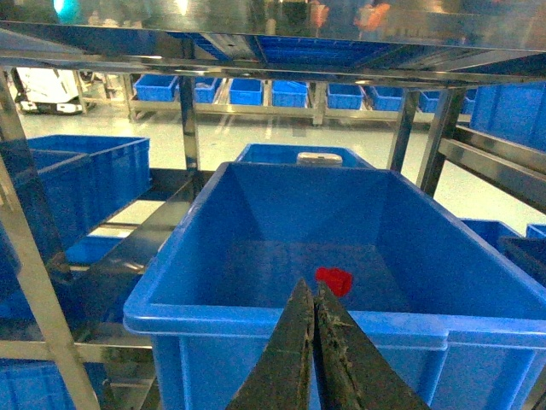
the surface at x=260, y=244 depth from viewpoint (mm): 717
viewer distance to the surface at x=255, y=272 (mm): 626
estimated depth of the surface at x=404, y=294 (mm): 568
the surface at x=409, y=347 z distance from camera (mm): 239
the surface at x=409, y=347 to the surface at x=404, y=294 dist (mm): 353
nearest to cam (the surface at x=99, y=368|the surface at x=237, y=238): surface at x=99, y=368
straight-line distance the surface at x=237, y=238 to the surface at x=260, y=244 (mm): 50
